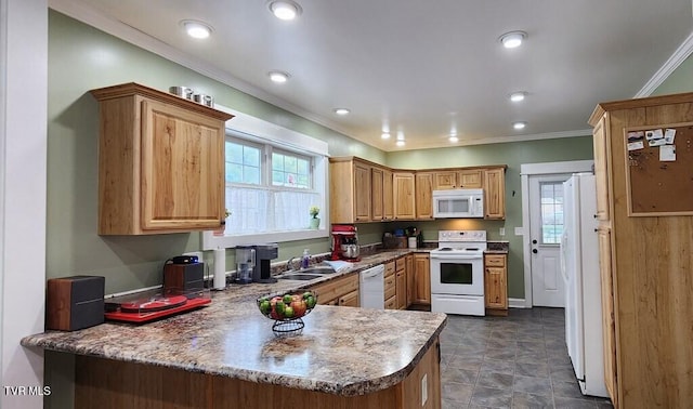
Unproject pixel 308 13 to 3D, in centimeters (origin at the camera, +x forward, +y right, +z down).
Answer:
(237, -22, -110)

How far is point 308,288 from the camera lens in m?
3.17

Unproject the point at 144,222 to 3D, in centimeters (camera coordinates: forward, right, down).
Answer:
(223, -110, 10)

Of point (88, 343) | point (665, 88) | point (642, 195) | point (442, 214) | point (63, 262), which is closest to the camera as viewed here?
point (88, 343)

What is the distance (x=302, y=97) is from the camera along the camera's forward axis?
399 cm

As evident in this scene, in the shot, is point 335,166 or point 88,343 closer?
point 88,343

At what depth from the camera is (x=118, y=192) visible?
2244mm

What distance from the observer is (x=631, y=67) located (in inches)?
132

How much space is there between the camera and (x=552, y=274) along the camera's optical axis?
610cm

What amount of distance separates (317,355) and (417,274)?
479 centimetres

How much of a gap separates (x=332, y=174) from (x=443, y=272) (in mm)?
2250

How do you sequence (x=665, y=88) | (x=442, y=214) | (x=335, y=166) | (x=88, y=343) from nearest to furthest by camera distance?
(x=88, y=343)
(x=665, y=88)
(x=335, y=166)
(x=442, y=214)

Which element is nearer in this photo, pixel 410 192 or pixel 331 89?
pixel 331 89

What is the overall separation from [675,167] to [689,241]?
46 centimetres

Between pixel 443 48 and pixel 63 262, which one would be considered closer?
pixel 63 262

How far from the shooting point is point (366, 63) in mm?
3135

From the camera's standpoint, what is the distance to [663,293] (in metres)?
2.55

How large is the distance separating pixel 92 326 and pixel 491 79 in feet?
11.1

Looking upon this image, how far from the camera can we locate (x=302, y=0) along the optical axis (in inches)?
87.7

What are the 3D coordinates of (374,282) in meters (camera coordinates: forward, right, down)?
(4.55, 0.31, 0.87)

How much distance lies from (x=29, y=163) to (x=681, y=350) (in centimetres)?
374

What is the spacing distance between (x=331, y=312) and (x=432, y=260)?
3962 mm

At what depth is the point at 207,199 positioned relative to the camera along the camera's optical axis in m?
2.69
